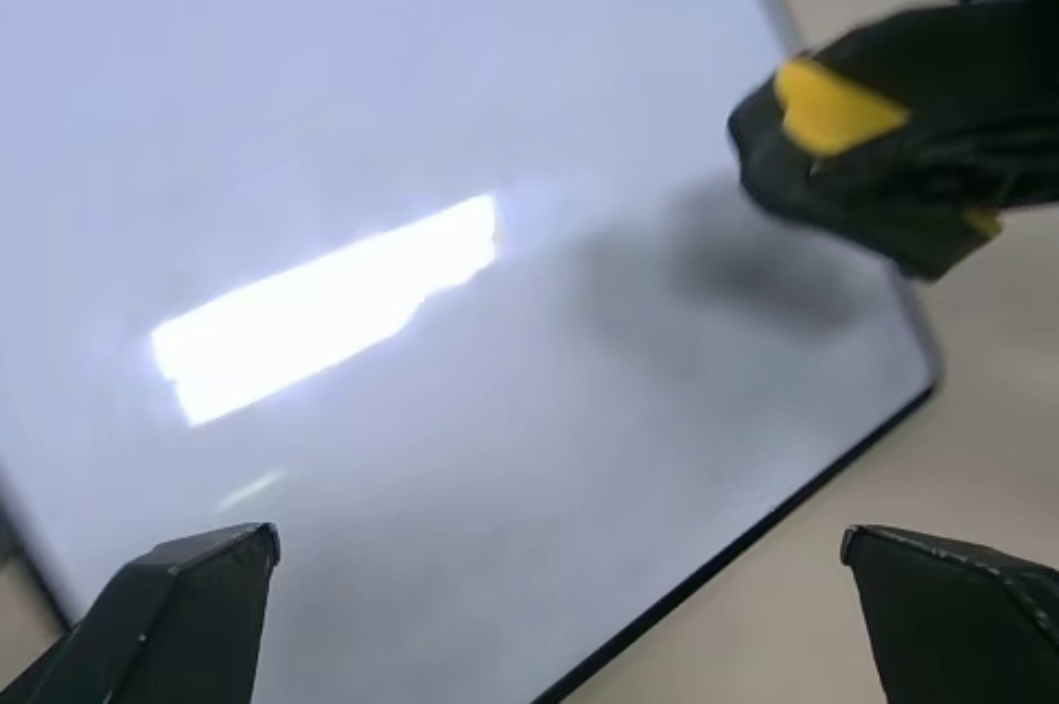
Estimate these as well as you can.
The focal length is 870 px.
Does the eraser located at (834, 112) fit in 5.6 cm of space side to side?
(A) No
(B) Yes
B
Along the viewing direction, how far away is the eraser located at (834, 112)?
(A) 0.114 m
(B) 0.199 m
B
